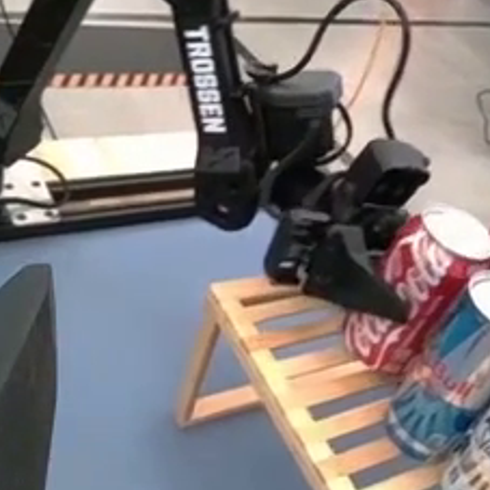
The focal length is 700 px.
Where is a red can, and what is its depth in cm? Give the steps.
Location: (439, 253)
Edges: (358, 356), (470, 216)
Apparent size = sqrt((470 - 358)^2 + (356 - 216)^2) = 179 px
Actual size ≈ 12.5 cm
Distance from the camera = focal length * actual size / apparent size = 700 * 12.5 / 179 = 48.9 cm
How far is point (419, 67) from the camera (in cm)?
379.1
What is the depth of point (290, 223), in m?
0.513
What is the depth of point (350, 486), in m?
0.441
